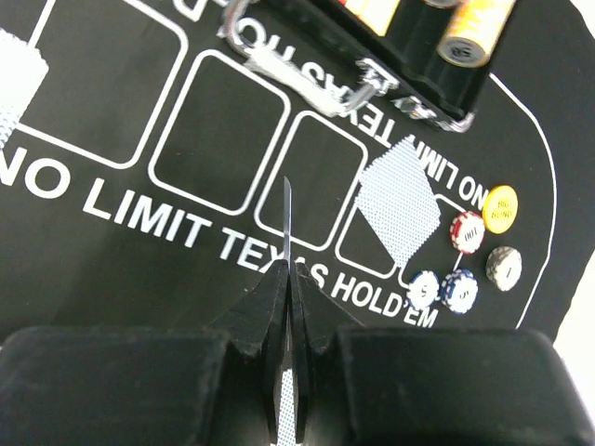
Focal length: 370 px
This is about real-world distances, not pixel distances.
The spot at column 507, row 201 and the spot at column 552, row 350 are 405 millimetres apart.
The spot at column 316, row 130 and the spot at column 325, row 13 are 78 millimetres apart.
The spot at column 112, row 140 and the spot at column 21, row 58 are 58 millimetres apart.
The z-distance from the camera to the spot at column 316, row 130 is 276 millimetres.
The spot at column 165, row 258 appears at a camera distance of 244 millimetres.
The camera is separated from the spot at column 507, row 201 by 384 millimetres.
